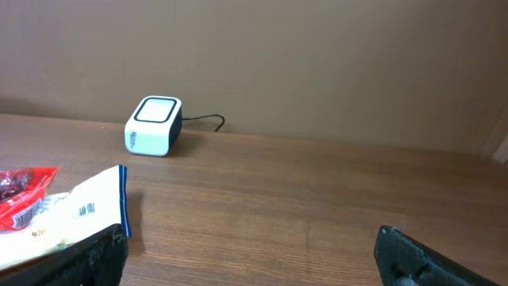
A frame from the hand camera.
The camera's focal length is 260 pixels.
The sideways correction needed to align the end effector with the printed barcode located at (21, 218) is 25.0 cm left.
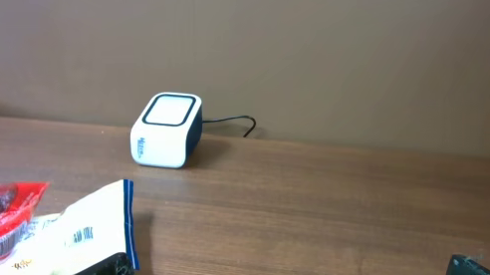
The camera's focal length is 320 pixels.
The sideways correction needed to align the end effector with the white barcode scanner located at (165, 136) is 19.1 cm left.
